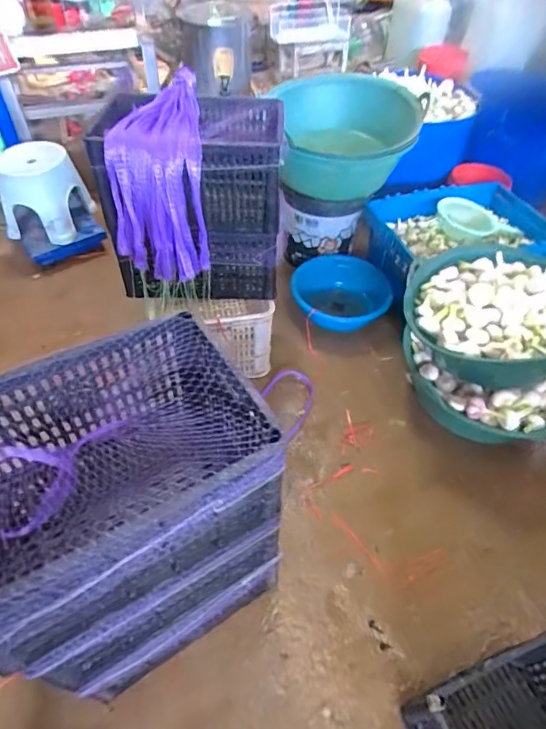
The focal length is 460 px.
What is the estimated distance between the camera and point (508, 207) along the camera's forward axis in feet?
5.777

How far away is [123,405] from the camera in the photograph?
78.3 centimetres

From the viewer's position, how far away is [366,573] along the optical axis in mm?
1122

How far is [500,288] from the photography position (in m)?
1.294

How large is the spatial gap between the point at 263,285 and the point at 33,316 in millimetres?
977

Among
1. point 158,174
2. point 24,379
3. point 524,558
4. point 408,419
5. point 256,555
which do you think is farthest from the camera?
point 408,419

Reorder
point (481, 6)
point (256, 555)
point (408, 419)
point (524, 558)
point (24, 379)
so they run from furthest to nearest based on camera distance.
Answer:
point (481, 6) → point (408, 419) → point (524, 558) → point (256, 555) → point (24, 379)

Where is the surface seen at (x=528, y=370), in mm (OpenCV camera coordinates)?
(685, 17, 1232)

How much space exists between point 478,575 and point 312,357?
0.809 m

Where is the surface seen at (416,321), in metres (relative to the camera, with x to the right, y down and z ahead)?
(0.388, -0.115, 1.237)

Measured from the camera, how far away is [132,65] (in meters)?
2.355

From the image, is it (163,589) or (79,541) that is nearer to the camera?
(79,541)

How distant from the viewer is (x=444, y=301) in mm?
1261

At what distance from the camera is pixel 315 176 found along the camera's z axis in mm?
1481

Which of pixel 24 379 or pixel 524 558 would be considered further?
pixel 524 558

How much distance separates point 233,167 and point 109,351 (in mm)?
567

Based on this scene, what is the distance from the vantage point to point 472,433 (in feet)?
4.174

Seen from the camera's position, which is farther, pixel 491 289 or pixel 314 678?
pixel 491 289

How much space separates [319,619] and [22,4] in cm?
232.2

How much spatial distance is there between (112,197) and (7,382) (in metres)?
0.570

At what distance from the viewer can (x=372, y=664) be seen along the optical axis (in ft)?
3.281

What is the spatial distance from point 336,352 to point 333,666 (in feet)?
3.071

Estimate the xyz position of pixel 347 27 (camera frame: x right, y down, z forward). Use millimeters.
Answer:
(388, -1748, 2381)
